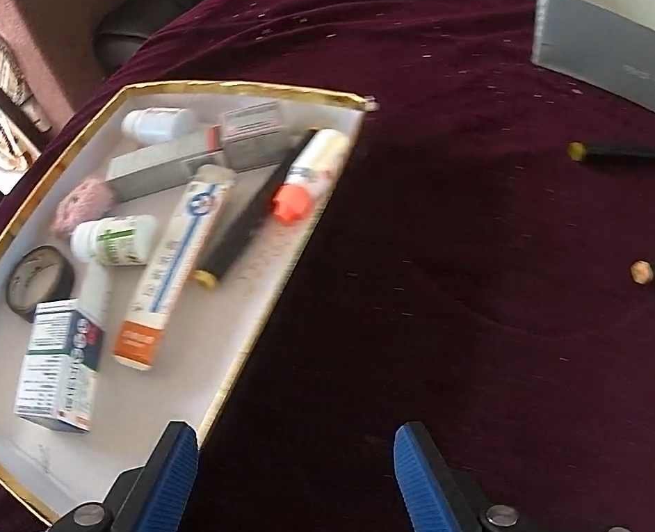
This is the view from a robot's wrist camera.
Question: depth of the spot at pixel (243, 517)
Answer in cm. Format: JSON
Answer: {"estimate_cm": 18.7}

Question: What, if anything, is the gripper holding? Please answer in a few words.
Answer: Nothing; the gripper is empty.

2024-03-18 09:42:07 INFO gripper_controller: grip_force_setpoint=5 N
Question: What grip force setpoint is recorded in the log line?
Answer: The recorded grip force setpoint is 5 N.

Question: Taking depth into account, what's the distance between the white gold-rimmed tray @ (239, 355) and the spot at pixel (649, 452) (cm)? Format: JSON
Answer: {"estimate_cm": 23.6}

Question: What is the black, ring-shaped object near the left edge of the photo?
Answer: It appears to be a roll of black tape.

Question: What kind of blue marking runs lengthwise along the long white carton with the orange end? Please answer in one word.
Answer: Stripe

